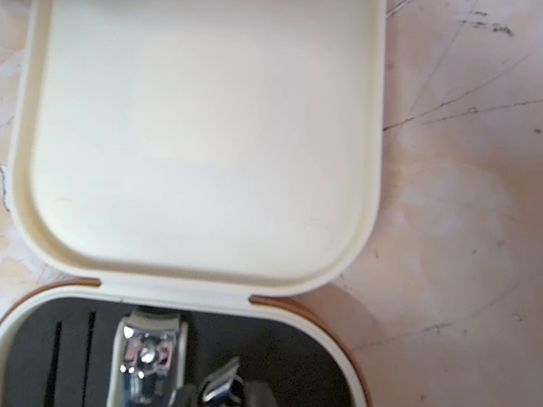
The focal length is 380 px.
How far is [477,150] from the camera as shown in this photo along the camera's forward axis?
13.2cm

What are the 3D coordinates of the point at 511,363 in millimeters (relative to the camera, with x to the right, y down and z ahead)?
(70, 44, 127)

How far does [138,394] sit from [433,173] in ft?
0.36

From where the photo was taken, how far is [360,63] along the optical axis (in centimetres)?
13.1

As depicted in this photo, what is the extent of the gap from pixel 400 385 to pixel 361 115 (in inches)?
3.08

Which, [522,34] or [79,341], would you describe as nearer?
[79,341]

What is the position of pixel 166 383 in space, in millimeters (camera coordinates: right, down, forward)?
(-31, 49, 109)

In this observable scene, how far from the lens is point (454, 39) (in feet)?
0.44

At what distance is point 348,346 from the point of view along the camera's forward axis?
0.12 m

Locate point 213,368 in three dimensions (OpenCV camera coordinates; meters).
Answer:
(-0.018, 0.047, 0.115)

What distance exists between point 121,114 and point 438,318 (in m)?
0.12

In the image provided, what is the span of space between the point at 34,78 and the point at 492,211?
155 millimetres

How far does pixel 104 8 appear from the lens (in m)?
0.12

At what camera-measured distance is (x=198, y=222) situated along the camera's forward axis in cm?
11.9

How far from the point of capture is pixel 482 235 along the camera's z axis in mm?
129

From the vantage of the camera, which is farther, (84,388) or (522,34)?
(522,34)

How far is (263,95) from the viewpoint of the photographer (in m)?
0.12

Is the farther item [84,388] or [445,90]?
[445,90]

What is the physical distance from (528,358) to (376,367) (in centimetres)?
4.4

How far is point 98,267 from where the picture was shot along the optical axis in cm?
11.7

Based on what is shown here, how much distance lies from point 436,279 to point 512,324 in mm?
25
